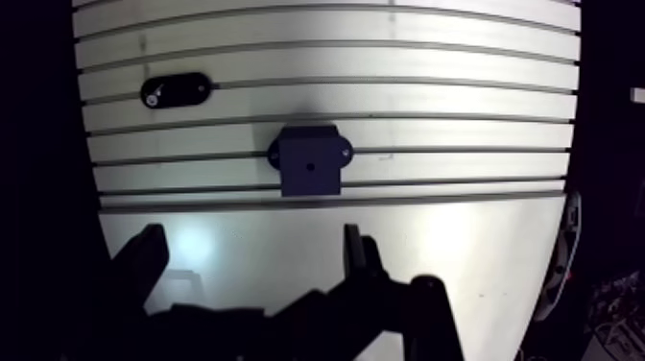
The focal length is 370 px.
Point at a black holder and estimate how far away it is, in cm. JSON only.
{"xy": [310, 152], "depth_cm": 44.1}
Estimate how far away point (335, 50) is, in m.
0.462
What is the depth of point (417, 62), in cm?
46.9
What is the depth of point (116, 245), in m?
0.546
